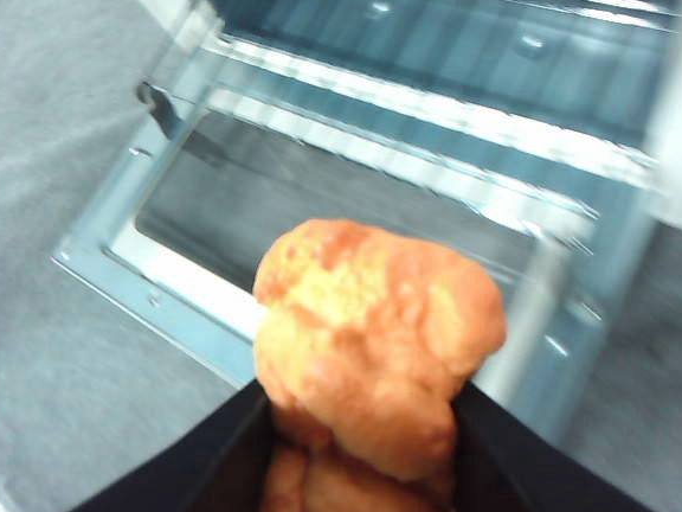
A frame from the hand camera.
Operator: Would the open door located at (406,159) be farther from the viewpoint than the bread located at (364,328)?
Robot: yes
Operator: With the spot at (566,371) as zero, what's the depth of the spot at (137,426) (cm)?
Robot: approximately 6.7 cm
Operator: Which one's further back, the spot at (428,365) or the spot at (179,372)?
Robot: the spot at (179,372)
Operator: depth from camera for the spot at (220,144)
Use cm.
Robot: approximately 37.4 cm
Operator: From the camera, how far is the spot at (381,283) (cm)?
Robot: approximately 10.4 cm
